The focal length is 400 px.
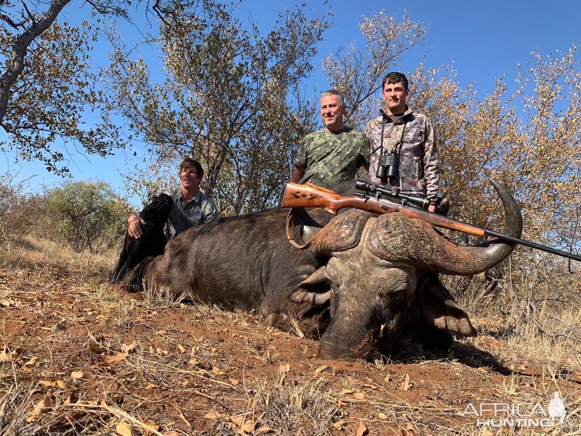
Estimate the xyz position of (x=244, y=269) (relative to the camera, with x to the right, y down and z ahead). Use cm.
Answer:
(-58, 65, 500)

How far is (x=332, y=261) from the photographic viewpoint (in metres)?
3.25

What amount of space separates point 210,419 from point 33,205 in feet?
43.5

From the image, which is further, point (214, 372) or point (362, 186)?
point (362, 186)

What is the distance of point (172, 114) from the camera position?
8.73 m

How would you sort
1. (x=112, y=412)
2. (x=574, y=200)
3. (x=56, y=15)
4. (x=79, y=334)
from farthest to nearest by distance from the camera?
(x=574, y=200) → (x=56, y=15) → (x=79, y=334) → (x=112, y=412)

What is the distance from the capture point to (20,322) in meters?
2.78

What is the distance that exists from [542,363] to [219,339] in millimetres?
3080

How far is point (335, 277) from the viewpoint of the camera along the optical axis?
317 centimetres

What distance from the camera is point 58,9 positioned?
553 centimetres

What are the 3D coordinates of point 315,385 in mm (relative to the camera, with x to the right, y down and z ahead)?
(148, 980, 2328)

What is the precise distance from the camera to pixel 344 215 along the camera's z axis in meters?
3.42

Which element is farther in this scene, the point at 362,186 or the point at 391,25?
the point at 391,25

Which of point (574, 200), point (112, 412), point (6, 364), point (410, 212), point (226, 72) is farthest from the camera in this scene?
point (226, 72)

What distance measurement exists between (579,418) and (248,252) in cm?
358

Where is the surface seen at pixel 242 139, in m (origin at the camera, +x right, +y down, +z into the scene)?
(-1.10, -1.78, 9.08)

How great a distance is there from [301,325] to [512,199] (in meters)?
2.04

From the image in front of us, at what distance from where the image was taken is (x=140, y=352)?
2.48 metres

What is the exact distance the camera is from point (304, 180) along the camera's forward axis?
479 cm

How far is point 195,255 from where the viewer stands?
5520mm

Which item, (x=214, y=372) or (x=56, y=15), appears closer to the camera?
(x=214, y=372)

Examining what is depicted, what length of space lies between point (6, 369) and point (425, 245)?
2717mm

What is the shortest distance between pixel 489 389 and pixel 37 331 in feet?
10.2
